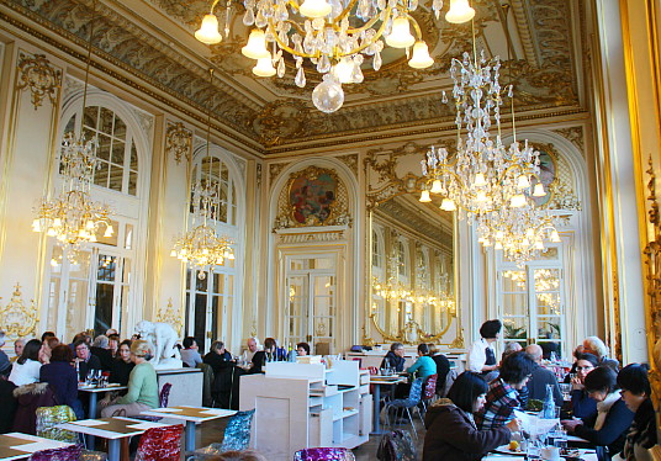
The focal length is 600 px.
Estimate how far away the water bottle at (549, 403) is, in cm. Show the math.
Opposite edges: (547, 384), (549, 418)
True size ≈ 24.9 cm
Apparent size = √((549 - 547)² + (418 - 384)²) = 34 px
Distance from the camera = focal length · true size / apparent size = 600 · 24.9 / 34 = 439.4 cm
